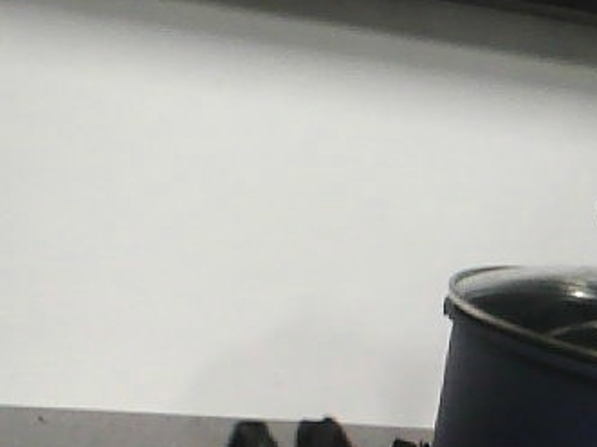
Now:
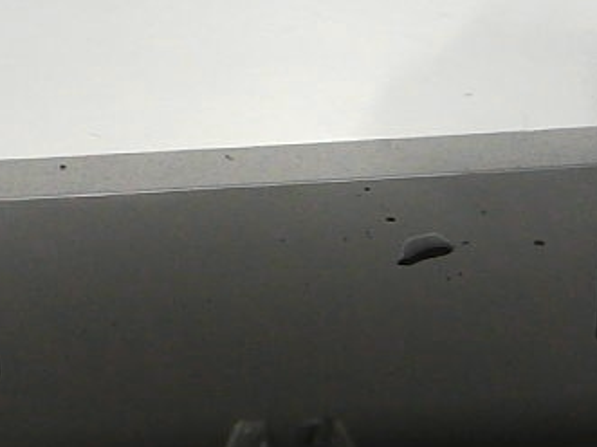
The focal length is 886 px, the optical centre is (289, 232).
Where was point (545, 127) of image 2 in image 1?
[340, 419]
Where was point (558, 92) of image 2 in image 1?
[353, 390]
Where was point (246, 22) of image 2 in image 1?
[79, 294]
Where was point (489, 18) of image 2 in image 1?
[300, 319]
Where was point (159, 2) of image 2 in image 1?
out of view
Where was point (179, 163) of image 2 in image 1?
out of view
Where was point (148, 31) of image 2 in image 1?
out of view
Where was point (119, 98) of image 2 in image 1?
out of view
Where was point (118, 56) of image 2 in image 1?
out of view
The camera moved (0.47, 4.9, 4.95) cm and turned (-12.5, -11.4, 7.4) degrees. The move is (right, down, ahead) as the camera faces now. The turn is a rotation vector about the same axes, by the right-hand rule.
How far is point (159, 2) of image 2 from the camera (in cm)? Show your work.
Same point in image 1: out of view, so can't triangulate
Estimated depth ~ 53.2 cm
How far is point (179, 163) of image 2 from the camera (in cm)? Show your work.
Same point in image 1: out of view, so can't triangulate
Estimated depth ~ 54.4 cm
